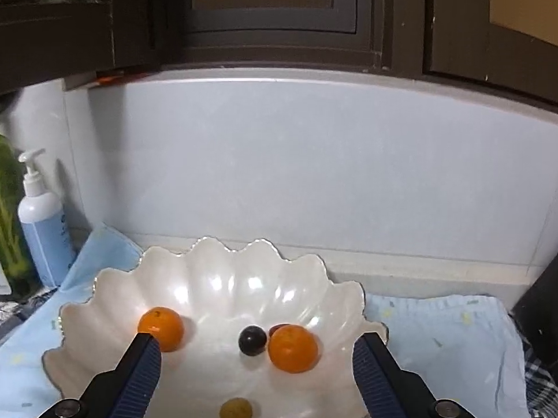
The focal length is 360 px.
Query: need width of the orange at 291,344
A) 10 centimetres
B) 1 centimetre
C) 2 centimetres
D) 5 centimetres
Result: D
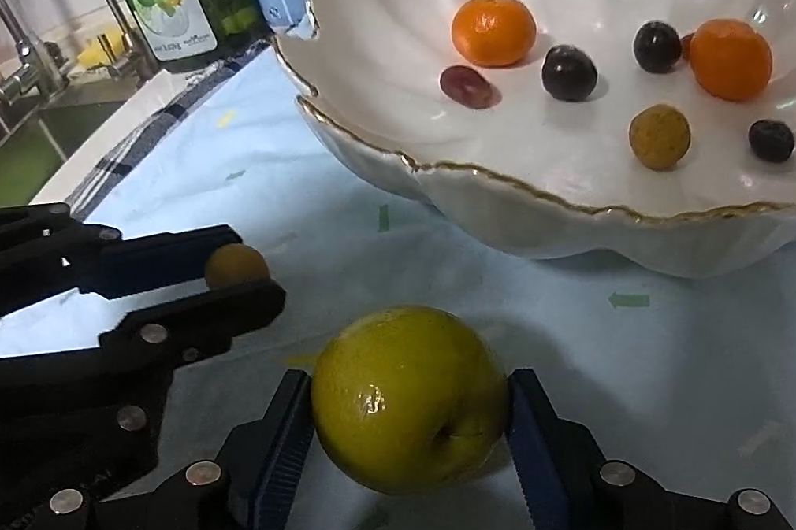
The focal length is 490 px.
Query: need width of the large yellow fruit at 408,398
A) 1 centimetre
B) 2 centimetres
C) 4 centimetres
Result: C
